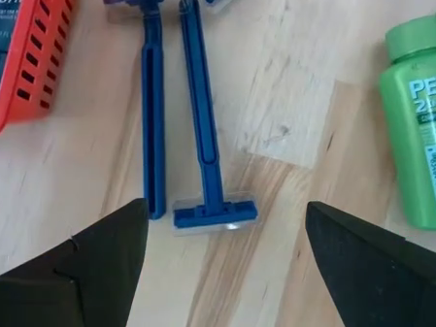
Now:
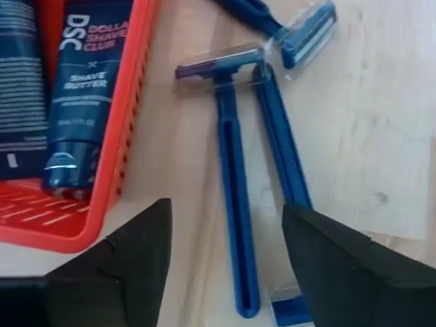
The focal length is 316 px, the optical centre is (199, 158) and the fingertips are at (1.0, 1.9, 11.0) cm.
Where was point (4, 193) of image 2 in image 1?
out of view
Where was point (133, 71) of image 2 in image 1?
out of view
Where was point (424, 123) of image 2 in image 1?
[331, 66]
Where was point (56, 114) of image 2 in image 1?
out of view
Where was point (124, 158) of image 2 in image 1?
[50, 74]
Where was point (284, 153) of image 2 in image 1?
[196, 82]
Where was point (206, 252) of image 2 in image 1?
[126, 161]
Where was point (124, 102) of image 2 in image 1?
[28, 14]
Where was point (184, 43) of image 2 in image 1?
out of view
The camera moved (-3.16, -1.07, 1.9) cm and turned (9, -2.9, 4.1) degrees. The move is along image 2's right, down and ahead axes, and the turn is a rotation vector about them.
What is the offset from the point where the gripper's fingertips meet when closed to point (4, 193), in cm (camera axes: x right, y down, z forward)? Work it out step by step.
Same point in image 1: out of view, so can't triangulate
Estimated depth ~ 13.5 cm
Right of the camera ~ -8.5 cm
Down from the camera ~ 1.5 cm
From the fingertips = (right, down, depth) - fingertips = (-8.5, 1.5, 13.5) - (1.0, 1.9, 11.0) = (-9.5, -0.4, 2.5) cm
Would the fingertips close on that exact spot? no
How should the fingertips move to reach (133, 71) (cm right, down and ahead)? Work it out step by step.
Same point in image 1: out of view, so can't triangulate
Estimated depth ~ 9.7 cm
Right of the camera = (x - centre x) * depth / focal length = (133 - 199) * 9.7 / 316 = -2.0 cm
Down from the camera = (y - centre y) * depth / focal length = (71 - 158) * 9.7 / 316 = -2.7 cm
From the fingertips = (right, down, depth) - fingertips = (-2.0, -2.7, 9.7) - (1.0, 1.9, 11.0) = (-3.0, -4.6, -1.3) cm
Would the fingertips close on that exact spot? no
